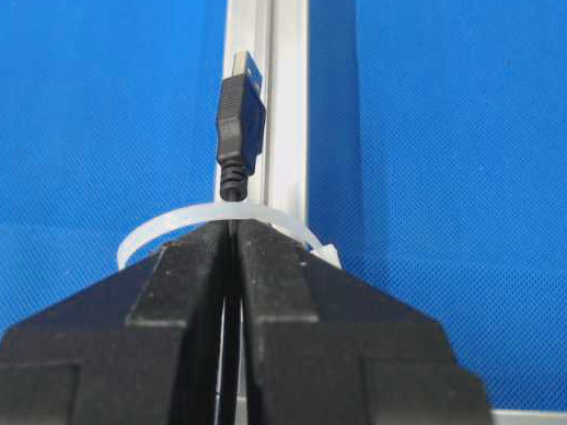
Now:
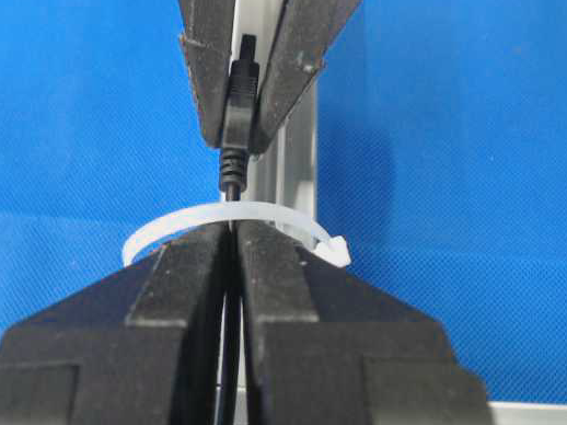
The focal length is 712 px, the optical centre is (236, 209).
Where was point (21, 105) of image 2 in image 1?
[15, 115]
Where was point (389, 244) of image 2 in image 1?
[380, 253]
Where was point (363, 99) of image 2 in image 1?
[354, 109]
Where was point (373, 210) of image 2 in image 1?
[364, 220]
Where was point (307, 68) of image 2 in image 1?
moved
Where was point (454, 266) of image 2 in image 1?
[444, 275]
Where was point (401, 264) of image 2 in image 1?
[391, 273]
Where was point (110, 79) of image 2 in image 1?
[103, 89]
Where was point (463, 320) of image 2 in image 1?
[453, 328]
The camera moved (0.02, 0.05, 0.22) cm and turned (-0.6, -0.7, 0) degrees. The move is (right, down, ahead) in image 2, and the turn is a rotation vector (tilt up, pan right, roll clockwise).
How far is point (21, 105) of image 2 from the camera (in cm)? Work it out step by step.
Same point in image 1: (15, 115)
Lens distortion: small
Corrected for the turn = (15, 115) rotated by (0.6, 0.7, 0) degrees = (24, 108)
Disparity in x = 24 − 21 = 3 px, too small to triangulate
Depth ≈ 26.5 cm
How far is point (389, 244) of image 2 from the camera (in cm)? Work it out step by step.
Same point in image 1: (380, 253)
Lens distortion: small
Corrected for the turn = (380, 253) rotated by (0.6, 0.7, 0) degrees = (389, 246)
Disparity in y = 246 − 244 = 2 px, too small to triangulate
Depth ≈ 24.0 cm
